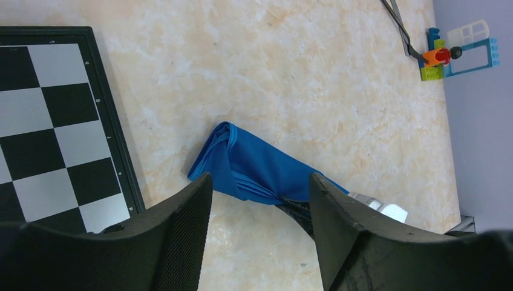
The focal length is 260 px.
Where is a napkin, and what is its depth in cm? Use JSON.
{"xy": [254, 163], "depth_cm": 33.7}
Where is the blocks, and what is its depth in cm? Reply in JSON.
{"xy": [457, 53], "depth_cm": 58.2}
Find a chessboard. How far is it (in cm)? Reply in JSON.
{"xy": [54, 121], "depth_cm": 22.3}
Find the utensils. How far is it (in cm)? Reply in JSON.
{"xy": [399, 23], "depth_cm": 57.6}
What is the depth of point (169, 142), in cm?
29.4
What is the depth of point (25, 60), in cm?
21.6
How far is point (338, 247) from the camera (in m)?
0.093
